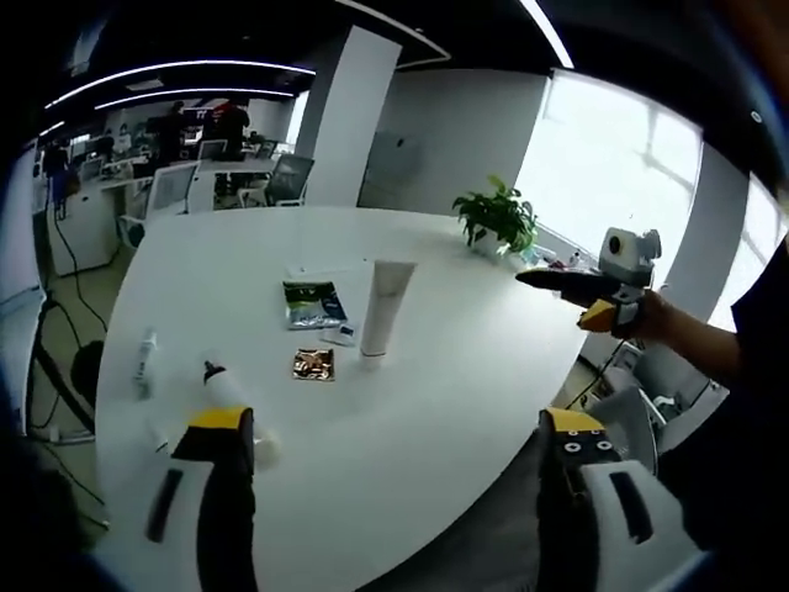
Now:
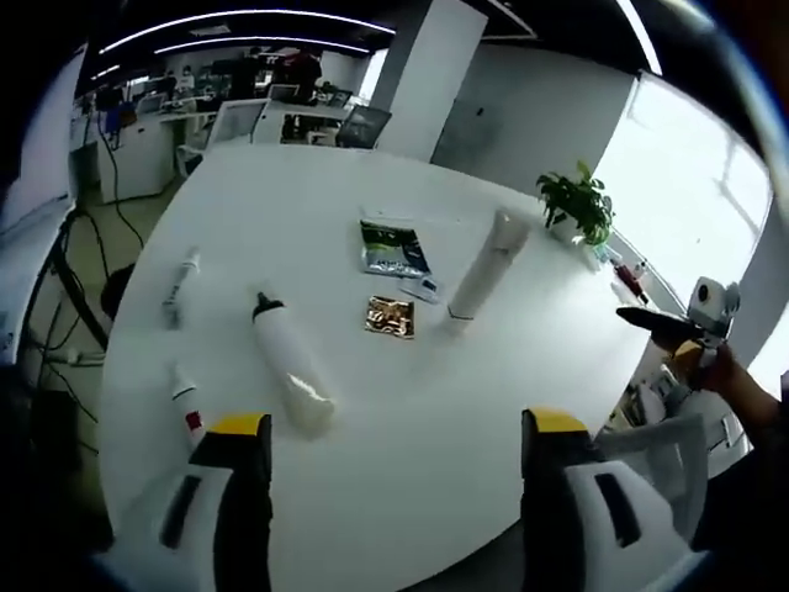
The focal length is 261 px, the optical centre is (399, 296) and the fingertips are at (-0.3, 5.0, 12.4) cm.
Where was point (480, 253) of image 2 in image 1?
[370, 300]
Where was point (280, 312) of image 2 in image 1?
[224, 375]
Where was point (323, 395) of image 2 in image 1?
[264, 434]
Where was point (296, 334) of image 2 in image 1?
[239, 390]
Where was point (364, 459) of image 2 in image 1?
[307, 482]
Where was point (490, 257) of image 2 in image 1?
[379, 302]
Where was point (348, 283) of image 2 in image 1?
[277, 340]
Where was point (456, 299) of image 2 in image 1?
[364, 340]
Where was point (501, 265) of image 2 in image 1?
[392, 307]
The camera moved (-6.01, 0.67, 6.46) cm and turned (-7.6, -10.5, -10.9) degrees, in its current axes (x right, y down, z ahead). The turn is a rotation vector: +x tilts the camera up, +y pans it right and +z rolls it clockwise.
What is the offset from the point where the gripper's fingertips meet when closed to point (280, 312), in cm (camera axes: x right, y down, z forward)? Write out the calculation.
In image 1: (224, 375)
Lens distortion: too large to triangulate
Depth by eye ≈ 25.1 cm
Right of the camera ≈ -12.4 cm
Down from the camera ≈ 1.7 cm
From the fingertips = (right, down, depth) - fingertips = (-12.4, 1.7, 25.1) - (-0.3, 5.0, 12.4) = (-12.1, -3.3, 12.7) cm
Between the fingers? no
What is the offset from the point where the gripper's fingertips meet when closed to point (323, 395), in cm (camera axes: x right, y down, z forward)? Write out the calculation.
In image 1: (264, 434)
Lens distortion: too large to triangulate
Depth by eye ≈ 20.8 cm
Right of the camera ≈ -6.6 cm
Down from the camera ≈ 8.6 cm
From the fingertips = (right, down, depth) - fingertips = (-6.6, 8.6, 20.8) - (-0.3, 5.0, 12.4) = (-6.3, 3.6, 8.4) cm
Between the fingers? no
